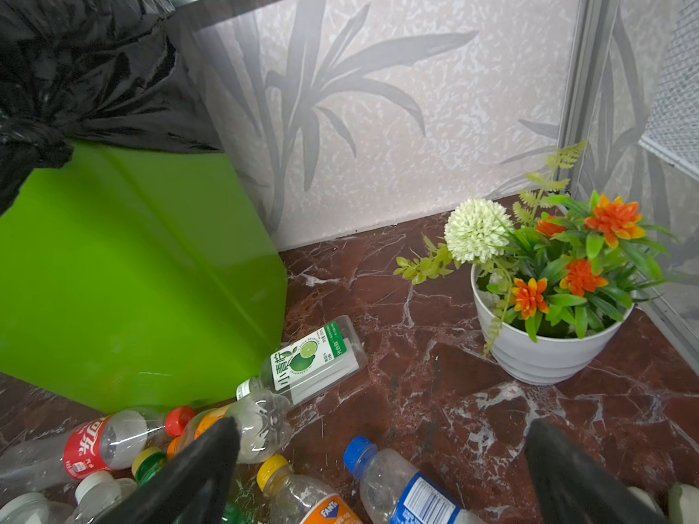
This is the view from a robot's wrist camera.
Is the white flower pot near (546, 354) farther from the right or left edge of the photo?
Left
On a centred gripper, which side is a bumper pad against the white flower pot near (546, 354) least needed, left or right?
Left
